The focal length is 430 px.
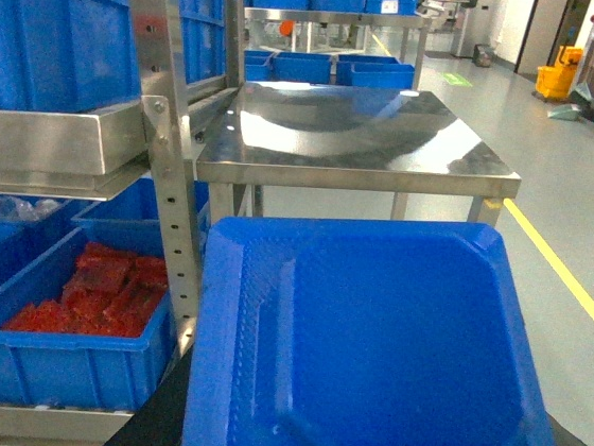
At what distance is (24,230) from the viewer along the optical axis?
1.14 m

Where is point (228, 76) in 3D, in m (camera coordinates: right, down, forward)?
(-0.192, -0.409, 1.208)

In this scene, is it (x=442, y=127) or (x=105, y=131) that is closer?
(x=105, y=131)

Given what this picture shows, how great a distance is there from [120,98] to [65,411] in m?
0.56

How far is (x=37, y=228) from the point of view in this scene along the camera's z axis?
3.894ft

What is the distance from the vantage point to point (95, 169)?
49.9 centimetres

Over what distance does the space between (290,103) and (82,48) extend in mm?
561

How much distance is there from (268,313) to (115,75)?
751 millimetres

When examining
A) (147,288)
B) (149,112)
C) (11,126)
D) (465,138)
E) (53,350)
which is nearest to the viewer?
(11,126)

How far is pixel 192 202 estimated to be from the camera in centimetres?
71.4

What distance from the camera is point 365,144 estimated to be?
2.770ft

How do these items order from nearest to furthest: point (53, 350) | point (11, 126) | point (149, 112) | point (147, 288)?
point (11, 126) < point (149, 112) < point (53, 350) < point (147, 288)

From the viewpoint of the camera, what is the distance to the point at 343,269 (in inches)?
2.56

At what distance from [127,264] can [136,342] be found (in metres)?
0.40

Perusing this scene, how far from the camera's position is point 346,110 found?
1045 mm

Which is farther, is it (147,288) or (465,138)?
(147,288)

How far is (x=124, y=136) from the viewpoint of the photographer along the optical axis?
552 mm

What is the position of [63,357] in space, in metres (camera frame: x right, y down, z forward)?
(-0.410, 0.236, 0.744)

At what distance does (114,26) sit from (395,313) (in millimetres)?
774

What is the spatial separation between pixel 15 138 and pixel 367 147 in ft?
1.89

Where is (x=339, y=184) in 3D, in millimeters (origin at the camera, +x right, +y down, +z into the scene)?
(74, -66, 741)

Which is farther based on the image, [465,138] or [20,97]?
[465,138]

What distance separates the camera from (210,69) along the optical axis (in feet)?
3.90
